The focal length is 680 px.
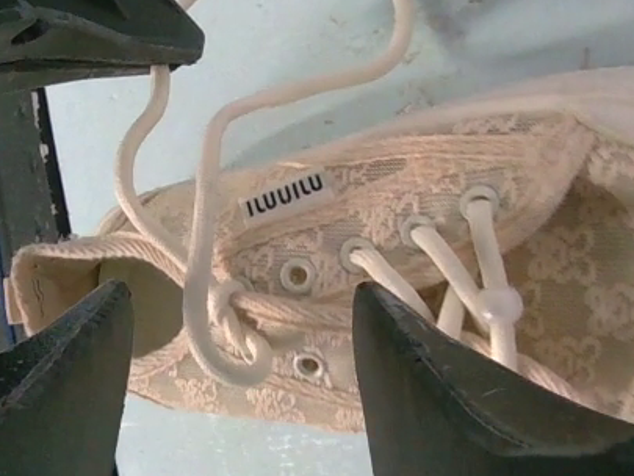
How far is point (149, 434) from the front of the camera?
0.305 m

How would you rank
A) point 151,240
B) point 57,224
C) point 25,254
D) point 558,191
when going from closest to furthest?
point 558,191
point 151,240
point 25,254
point 57,224

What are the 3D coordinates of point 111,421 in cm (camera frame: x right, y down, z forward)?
(-3.5, 3.1, 11.2)

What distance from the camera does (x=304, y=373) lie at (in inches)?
6.68

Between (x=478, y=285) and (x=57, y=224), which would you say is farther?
(x=57, y=224)

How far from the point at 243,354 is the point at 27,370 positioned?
83mm

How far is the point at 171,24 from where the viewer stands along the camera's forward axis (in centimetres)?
19.2

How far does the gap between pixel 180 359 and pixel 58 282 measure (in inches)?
1.96

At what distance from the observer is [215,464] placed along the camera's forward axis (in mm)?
282

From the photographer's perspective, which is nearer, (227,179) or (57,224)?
(227,179)

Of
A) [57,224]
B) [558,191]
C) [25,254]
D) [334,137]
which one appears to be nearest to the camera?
[558,191]

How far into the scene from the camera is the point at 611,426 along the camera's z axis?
7.5cm

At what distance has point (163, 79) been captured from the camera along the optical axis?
19.9 cm

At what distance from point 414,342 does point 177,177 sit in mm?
198

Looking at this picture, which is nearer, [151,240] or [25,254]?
[151,240]

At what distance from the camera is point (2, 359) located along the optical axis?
95 mm

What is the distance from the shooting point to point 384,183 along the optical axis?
0.170 metres

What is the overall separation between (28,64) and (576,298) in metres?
0.137

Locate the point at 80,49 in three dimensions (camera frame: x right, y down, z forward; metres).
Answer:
(-0.057, -0.046, 0.156)

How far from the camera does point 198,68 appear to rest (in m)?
0.274

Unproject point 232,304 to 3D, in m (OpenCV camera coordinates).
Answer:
(-0.022, 0.017, 0.172)

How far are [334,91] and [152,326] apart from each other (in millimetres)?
103

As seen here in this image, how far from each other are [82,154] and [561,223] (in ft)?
0.778
